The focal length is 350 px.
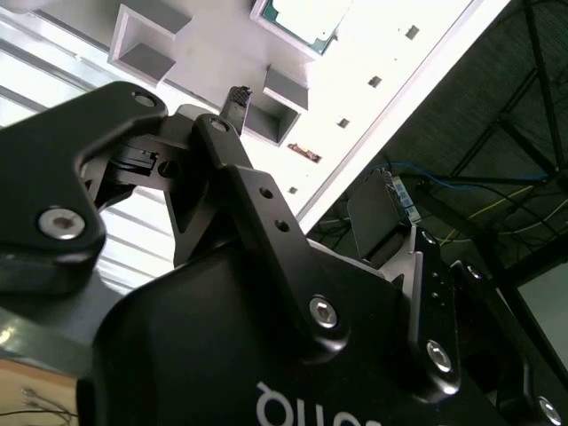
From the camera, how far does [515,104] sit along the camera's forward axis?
1.06 metres

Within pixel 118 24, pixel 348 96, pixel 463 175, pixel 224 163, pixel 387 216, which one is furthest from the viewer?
pixel 463 175

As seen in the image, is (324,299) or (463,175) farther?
(463,175)

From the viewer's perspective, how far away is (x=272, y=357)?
2.58 inches

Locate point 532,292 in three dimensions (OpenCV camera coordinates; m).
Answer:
(0.809, 0.260, 1.122)

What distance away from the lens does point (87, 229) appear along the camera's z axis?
0.06m

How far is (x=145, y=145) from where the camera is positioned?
0.319ft

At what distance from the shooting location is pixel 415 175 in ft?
4.09

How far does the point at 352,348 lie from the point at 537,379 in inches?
2.47

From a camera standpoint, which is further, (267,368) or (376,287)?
(376,287)

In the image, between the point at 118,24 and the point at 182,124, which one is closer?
the point at 182,124

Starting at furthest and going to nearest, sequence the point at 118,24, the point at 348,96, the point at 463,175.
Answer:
1. the point at 463,175
2. the point at 348,96
3. the point at 118,24

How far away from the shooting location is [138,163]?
0.327 feet

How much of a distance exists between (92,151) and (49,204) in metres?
0.02

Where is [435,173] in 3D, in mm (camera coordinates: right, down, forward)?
(544, -136, 1245)

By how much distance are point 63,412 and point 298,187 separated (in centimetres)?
108.4

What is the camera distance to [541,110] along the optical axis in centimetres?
106.2

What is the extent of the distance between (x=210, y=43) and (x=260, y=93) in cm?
4.9

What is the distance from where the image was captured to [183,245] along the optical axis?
0.350 ft

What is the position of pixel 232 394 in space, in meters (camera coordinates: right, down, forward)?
(-0.008, 0.030, 0.057)

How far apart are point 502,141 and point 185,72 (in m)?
1.19

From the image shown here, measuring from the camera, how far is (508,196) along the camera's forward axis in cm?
128.1

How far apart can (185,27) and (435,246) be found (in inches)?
8.51
